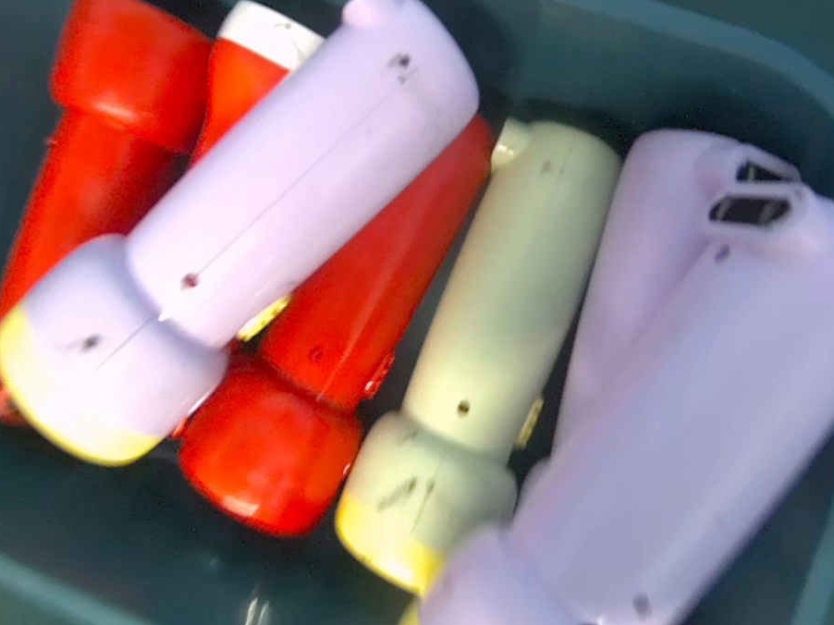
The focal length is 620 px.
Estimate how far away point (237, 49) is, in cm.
16.7
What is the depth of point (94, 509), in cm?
17.5
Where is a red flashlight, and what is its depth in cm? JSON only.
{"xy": [268, 449], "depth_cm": 16.5}
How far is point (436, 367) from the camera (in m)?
0.170
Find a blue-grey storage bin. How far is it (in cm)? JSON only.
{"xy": [95, 542], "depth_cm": 16.5}
